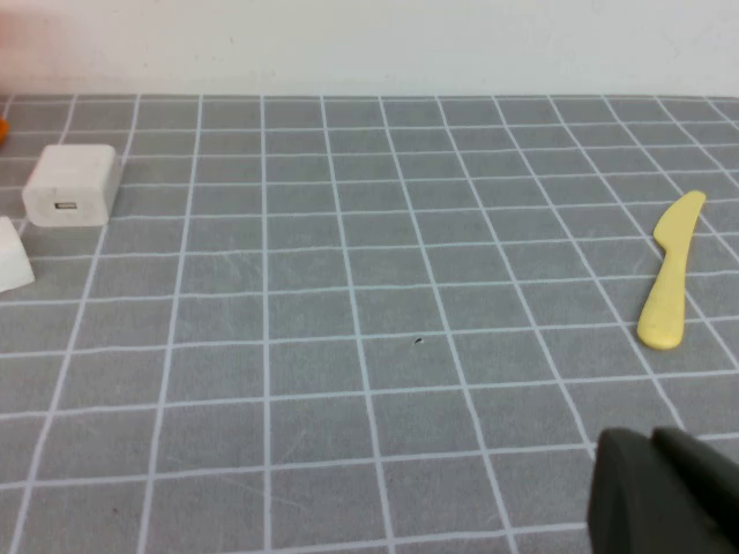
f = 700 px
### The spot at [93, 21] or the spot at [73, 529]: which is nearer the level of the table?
The spot at [73, 529]

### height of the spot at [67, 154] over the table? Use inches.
1.0 in

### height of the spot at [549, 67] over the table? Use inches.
1.0 in

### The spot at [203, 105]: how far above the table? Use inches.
0.0 in

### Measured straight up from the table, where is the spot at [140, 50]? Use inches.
1.3 in

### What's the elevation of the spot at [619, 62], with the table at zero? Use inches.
1.3 in

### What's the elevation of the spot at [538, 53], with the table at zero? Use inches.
1.5 in

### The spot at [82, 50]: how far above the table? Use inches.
1.2 in

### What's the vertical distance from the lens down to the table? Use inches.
10.5 in

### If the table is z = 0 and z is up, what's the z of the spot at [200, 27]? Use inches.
2.0 in

